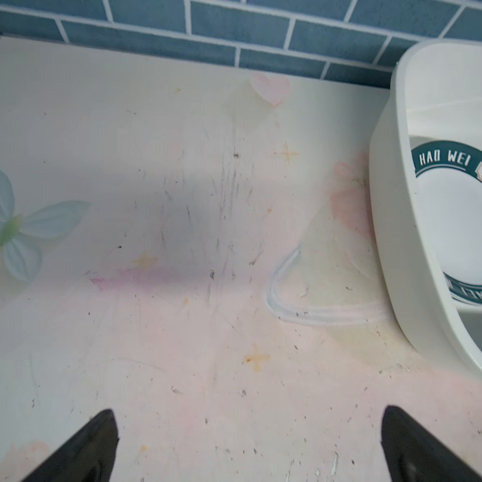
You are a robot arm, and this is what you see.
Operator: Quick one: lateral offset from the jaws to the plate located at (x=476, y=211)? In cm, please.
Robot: right 25.6 centimetres
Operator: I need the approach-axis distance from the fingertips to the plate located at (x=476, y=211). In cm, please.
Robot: 23.3 centimetres
